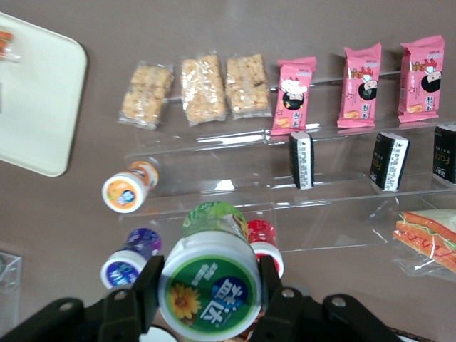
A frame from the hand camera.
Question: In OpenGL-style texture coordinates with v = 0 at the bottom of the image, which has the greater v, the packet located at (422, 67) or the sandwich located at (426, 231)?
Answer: The packet

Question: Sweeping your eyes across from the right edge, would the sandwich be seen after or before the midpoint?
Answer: Before

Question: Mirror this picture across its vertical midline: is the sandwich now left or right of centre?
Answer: Left

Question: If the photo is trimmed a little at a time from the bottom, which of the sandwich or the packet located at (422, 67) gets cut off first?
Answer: The sandwich

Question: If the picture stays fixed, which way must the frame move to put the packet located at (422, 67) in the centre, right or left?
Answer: Right

